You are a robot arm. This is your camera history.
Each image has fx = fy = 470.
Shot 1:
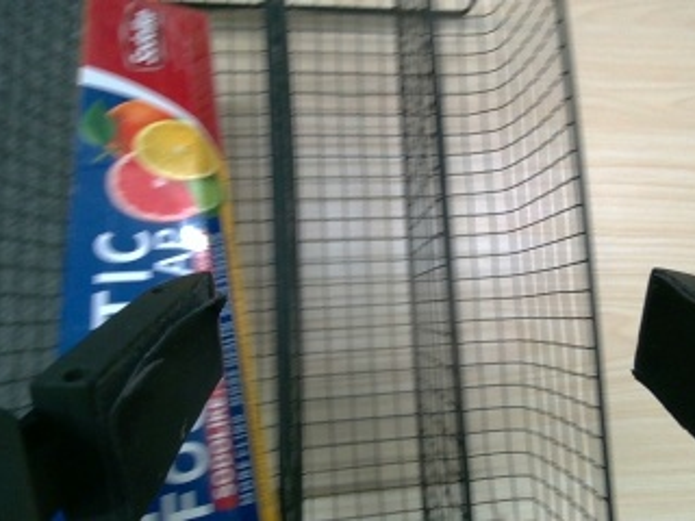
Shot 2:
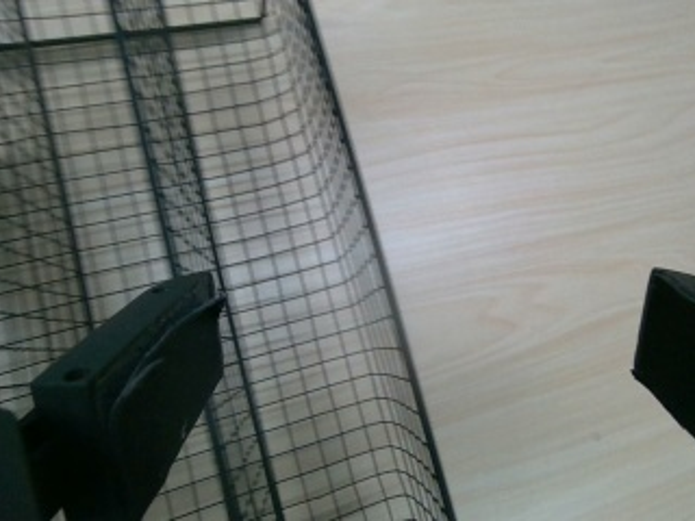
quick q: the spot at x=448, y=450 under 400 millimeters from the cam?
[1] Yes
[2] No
1
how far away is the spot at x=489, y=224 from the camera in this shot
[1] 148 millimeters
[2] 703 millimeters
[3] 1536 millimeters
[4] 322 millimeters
4
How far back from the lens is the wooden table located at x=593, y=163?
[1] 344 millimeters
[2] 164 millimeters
1
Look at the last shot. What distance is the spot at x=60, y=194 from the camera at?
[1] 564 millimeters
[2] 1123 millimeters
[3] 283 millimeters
3
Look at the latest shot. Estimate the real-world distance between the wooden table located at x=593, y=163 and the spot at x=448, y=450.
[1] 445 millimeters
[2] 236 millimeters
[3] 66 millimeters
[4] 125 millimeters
2
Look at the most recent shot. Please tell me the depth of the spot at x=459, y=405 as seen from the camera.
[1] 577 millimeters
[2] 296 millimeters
2
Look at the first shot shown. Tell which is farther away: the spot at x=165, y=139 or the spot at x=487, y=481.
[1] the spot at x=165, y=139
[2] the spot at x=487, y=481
2
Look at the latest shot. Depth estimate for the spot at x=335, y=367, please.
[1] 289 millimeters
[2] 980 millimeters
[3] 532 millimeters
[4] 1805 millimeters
1
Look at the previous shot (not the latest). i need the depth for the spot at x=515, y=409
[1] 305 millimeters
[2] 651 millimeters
1
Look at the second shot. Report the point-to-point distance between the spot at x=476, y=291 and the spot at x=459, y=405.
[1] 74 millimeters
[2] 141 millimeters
1
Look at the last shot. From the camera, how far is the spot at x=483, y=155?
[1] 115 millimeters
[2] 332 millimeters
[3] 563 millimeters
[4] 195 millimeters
2
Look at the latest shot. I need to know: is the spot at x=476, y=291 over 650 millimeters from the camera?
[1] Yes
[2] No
2
